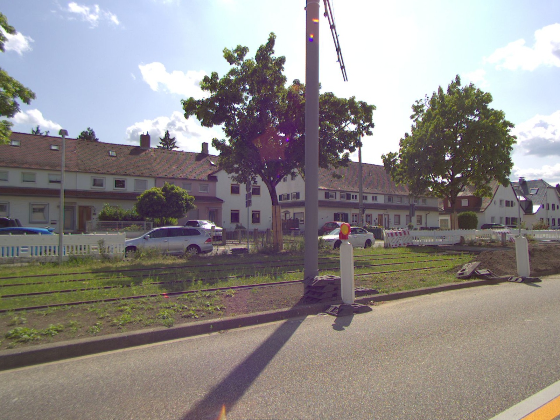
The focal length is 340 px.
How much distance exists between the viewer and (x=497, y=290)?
312 inches

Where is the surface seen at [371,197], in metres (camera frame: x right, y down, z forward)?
(12.45, -1.62, 47.81)

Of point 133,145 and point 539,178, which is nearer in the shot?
point 133,145

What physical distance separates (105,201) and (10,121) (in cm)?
1244

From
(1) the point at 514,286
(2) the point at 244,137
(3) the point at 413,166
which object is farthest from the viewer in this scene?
(3) the point at 413,166

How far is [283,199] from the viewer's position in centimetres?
4642

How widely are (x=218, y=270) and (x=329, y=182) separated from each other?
3554cm

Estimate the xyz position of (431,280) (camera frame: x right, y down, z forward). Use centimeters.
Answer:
(369, 166, 855)

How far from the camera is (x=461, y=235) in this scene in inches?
1058

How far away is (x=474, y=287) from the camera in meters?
8.23

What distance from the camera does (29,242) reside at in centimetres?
1160

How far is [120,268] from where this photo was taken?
10.6m

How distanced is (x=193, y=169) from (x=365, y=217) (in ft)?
80.1

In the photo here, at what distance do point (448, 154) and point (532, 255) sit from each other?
49.0 feet

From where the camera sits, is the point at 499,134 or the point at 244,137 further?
the point at 499,134

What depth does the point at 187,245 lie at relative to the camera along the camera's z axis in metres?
14.8

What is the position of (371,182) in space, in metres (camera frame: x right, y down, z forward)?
(12.95, -3.70, 49.65)

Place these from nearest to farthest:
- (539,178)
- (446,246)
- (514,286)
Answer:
1. (514,286)
2. (446,246)
3. (539,178)

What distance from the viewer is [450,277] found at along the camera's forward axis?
9.11m

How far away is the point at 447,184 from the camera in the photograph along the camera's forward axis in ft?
88.8

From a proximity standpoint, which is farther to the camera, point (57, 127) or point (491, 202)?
point (491, 202)

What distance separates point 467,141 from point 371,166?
29915 mm

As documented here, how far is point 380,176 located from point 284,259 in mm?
41968
